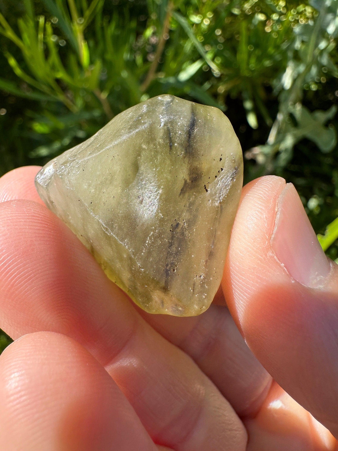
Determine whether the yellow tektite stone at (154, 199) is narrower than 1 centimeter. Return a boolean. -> false
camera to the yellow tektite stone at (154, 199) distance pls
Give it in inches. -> 3.3
